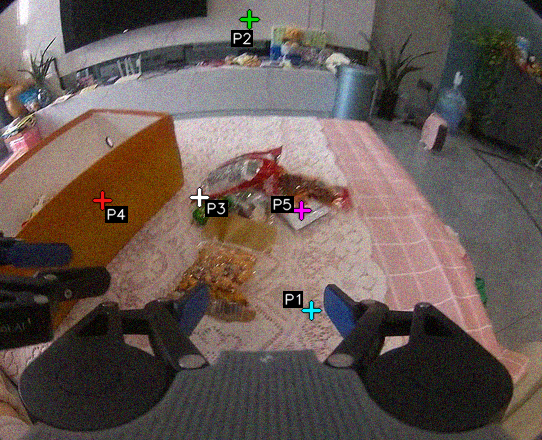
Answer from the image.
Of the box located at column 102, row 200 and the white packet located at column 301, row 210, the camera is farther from the white packet.
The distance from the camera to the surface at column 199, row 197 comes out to 0.31 metres.
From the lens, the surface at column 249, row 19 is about 1.30 metres away.
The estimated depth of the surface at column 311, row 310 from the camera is 0.24 metres.
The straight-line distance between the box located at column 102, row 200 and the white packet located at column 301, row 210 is 0.24 metres.
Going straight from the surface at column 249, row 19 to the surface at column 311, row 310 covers 1.86 metres.
